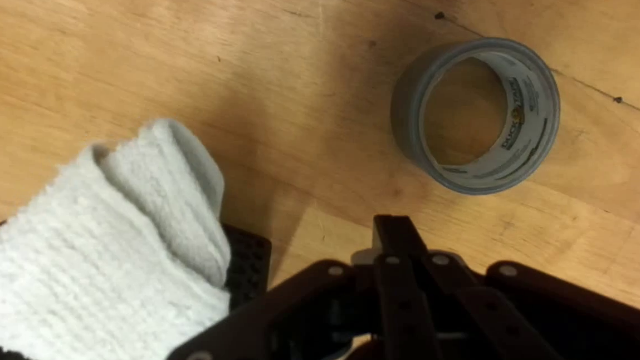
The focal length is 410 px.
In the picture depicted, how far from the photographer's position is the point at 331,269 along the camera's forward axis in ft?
0.391

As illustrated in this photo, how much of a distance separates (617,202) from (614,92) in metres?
0.085

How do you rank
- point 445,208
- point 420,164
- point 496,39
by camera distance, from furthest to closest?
point 445,208 > point 420,164 > point 496,39

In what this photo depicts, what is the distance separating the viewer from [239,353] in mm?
87

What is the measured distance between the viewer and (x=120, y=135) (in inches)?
10.87

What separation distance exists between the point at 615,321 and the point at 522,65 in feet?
0.585

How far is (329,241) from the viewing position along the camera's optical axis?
1.004 feet

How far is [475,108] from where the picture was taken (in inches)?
11.27

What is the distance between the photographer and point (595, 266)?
326 mm

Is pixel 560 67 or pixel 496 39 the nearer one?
pixel 496 39

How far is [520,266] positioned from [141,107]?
9.63 inches

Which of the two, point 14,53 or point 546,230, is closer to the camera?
point 14,53

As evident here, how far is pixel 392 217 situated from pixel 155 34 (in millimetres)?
197

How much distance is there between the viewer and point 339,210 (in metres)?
0.300

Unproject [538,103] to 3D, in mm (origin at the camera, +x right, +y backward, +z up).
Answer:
(132, -249, 46)

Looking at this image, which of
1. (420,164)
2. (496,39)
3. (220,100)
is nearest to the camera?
(496,39)

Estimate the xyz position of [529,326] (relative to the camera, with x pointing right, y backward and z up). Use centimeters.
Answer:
(4.6, -9.0, -3.3)

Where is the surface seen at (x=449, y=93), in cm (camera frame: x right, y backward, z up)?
(8.9, -28.2, 5.9)

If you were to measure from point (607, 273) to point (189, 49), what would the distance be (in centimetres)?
36.0

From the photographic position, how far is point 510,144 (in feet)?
0.904

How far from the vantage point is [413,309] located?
0.312 feet

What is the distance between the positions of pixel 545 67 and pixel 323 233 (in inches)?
6.99

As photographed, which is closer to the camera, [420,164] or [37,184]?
[420,164]
